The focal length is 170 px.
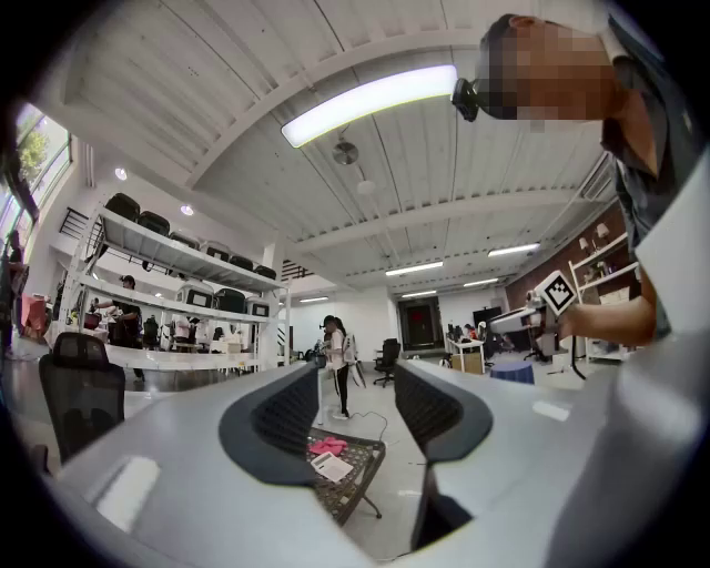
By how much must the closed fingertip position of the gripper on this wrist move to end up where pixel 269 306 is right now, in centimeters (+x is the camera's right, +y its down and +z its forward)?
(-104.6, 23.9, 171.3)

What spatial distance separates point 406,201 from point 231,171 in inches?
84.85

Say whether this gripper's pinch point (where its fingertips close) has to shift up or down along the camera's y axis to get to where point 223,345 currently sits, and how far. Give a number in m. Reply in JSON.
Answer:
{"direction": "down", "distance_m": 1.441}

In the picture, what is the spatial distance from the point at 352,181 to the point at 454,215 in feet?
4.810

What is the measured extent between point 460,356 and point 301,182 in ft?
14.992

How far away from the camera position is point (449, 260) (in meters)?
3.879

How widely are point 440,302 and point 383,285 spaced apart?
232.2cm

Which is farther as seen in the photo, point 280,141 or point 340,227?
point 340,227

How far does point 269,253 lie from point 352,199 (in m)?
1.483

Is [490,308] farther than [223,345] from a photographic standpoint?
Yes

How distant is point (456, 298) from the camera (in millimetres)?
5612

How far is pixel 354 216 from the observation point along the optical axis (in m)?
2.352

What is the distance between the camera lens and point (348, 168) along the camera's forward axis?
61.20 inches

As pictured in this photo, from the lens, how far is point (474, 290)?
18.025 feet

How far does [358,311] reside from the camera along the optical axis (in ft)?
17.823

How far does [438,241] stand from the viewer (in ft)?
10.158

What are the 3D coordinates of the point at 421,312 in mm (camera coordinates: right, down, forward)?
(2391, 1138, 5967)

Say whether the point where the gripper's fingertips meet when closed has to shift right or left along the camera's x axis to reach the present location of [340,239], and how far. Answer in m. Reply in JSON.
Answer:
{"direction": "left", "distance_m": 0.278}

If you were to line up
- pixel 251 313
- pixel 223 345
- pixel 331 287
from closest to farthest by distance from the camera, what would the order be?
pixel 251 313, pixel 223 345, pixel 331 287

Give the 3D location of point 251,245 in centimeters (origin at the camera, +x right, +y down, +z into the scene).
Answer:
(-320.9, -110.3, 451.2)

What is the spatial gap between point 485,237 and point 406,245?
5.669 feet

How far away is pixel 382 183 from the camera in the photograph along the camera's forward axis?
5.902 feet

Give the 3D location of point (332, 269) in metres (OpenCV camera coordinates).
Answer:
(-0.619, -0.324, 4.111)

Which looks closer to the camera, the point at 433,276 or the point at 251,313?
the point at 251,313

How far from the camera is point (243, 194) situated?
169.1 cm

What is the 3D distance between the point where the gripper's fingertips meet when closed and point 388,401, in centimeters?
326.1

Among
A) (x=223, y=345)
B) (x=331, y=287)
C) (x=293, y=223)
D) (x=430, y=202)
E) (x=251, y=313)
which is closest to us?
(x=251, y=313)
